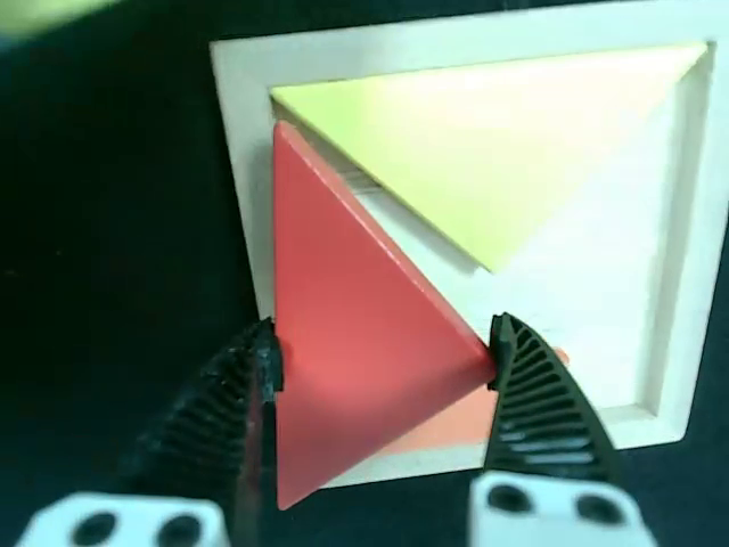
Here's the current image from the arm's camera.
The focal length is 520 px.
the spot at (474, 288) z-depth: 5.5 inches
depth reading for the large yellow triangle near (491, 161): 4.9 inches
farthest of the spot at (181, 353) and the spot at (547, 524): The spot at (181, 353)
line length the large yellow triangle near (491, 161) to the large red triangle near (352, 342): 2.1 inches
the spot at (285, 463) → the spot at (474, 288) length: 2.7 inches
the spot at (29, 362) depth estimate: 5.4 inches
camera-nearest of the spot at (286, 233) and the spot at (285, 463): The spot at (286, 233)
